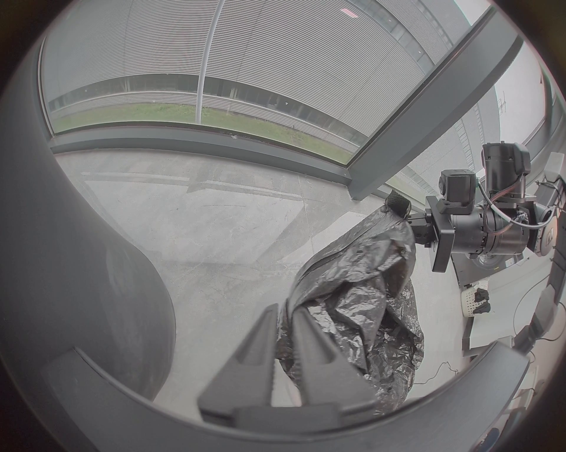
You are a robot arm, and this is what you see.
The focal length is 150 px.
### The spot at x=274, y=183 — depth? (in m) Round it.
0.50 m

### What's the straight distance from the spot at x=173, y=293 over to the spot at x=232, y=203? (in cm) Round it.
27 cm

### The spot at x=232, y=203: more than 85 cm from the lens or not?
no

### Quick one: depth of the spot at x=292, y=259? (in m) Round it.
0.41 m

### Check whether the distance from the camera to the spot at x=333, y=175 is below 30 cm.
no

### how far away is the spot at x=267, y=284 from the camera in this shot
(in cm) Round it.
35 cm

